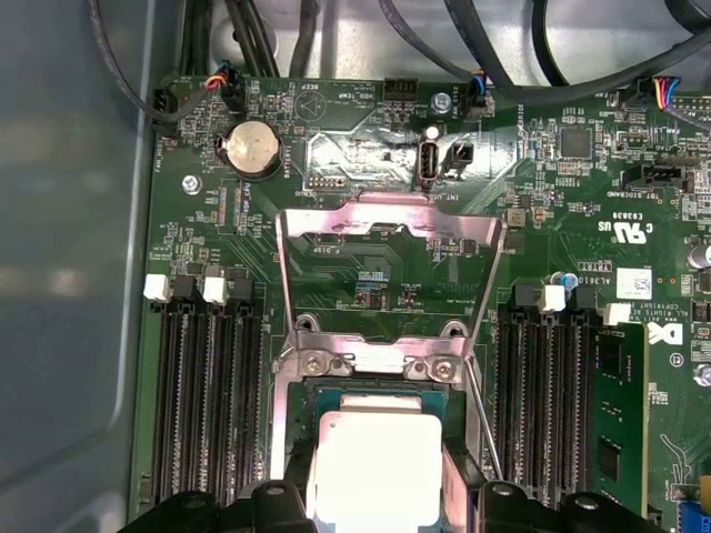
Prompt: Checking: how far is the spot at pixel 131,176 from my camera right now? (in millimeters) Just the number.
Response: 161

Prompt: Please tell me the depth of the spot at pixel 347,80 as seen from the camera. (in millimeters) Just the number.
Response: 171

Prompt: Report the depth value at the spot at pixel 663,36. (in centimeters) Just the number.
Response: 18.2

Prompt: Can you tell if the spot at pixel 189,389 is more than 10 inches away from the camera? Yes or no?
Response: no

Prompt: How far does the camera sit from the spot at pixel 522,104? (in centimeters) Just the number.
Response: 16.8

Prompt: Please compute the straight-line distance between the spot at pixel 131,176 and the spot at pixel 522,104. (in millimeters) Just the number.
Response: 150

